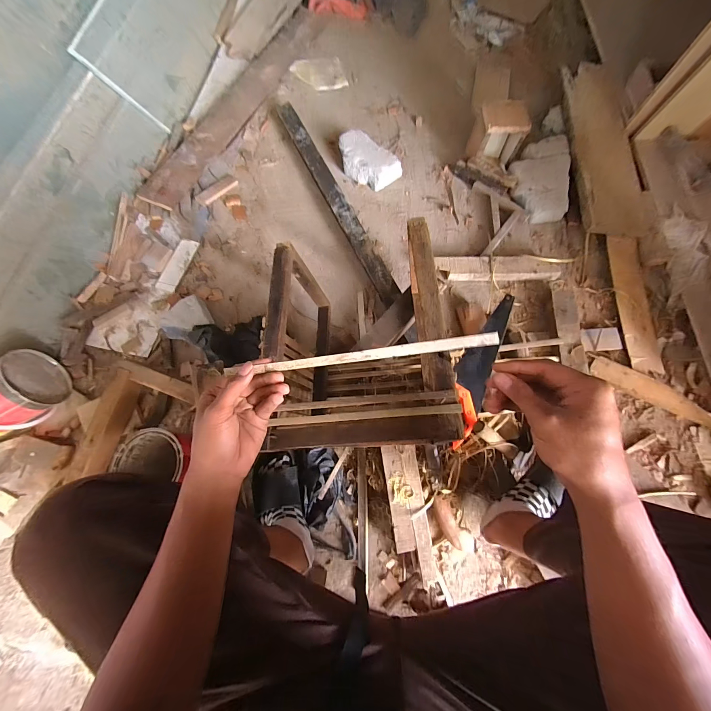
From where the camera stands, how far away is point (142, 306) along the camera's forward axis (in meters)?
0.88

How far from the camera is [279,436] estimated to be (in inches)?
17.77

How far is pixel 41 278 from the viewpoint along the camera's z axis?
82.3 centimetres

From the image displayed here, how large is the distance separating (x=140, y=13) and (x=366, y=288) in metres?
1.18

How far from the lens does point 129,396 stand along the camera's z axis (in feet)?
2.44

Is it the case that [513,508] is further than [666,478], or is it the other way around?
[666,478]

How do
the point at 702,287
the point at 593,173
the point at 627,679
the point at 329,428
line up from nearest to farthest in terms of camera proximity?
the point at 627,679
the point at 329,428
the point at 702,287
the point at 593,173

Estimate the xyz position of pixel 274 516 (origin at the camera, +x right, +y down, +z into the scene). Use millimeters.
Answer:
(-173, 345, 652)

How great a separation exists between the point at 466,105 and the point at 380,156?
1.506 ft

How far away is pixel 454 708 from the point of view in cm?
33.3

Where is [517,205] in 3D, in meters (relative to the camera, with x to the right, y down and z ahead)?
(0.500, -0.464, 0.940)

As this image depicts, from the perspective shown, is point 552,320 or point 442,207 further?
point 442,207

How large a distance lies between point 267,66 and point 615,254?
1.37 meters

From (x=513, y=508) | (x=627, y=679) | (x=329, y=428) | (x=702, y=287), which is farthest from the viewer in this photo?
(x=702, y=287)

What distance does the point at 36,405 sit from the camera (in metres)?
0.71

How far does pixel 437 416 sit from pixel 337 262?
659mm

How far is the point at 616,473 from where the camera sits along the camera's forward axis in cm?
24.6

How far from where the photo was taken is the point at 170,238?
3.079ft

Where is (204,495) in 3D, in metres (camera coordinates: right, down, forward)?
(-0.151, 0.140, 0.305)

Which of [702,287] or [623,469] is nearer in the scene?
[623,469]

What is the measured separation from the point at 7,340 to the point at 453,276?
3.875 ft

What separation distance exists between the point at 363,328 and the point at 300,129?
0.72 metres

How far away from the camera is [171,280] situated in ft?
2.95
